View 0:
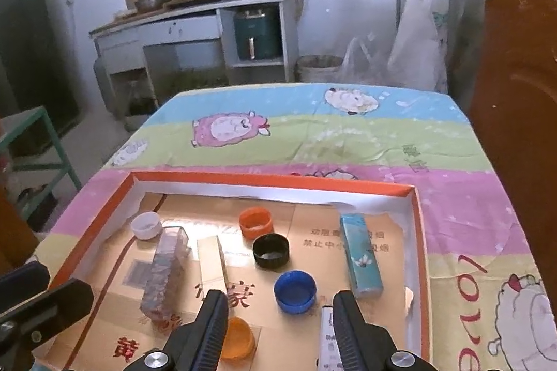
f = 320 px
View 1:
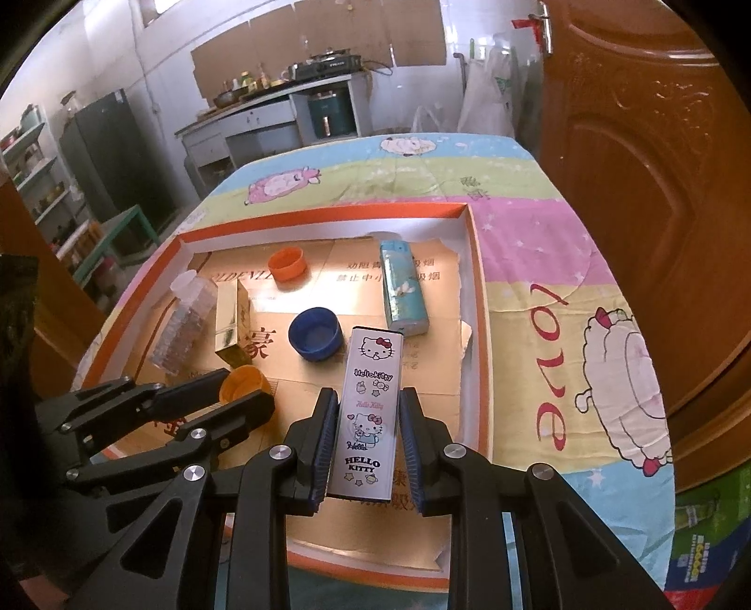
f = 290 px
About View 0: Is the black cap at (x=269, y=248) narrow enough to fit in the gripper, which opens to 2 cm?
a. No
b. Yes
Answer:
a
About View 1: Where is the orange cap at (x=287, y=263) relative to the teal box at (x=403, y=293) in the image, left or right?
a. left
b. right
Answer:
a
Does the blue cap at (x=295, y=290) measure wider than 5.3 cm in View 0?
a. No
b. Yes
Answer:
a
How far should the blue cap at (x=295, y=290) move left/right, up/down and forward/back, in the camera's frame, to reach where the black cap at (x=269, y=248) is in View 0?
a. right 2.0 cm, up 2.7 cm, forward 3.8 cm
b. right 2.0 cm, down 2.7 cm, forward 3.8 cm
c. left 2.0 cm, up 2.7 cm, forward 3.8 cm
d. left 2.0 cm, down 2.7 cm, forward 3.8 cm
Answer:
c
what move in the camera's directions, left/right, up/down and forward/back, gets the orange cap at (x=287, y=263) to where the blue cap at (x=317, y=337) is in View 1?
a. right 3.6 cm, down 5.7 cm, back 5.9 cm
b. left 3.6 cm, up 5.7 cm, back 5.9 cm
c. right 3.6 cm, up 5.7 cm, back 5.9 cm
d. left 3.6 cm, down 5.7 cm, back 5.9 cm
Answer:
a
